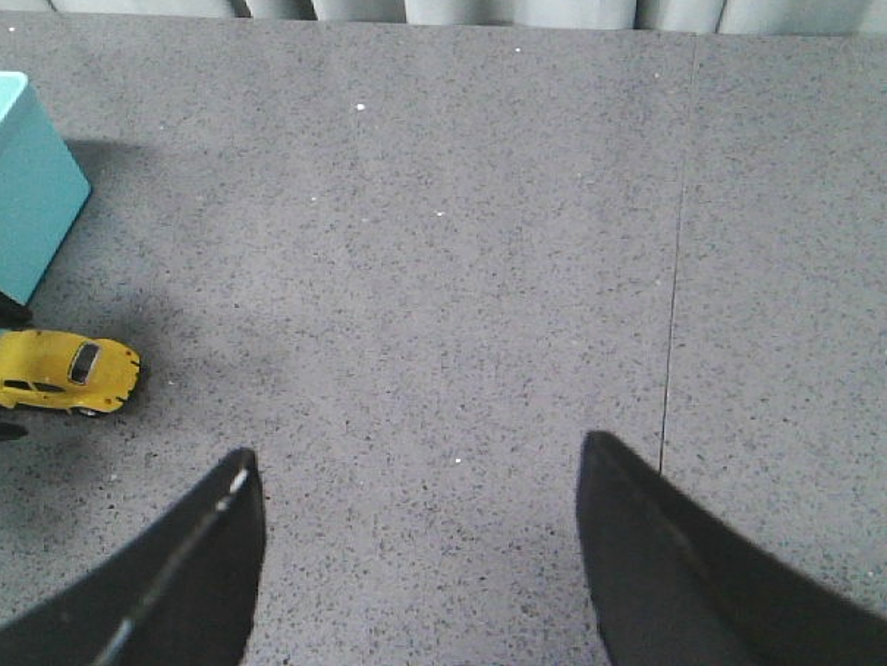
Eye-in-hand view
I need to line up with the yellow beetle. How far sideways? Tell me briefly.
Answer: 229 mm left.
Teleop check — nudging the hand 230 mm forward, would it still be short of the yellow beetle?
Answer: yes
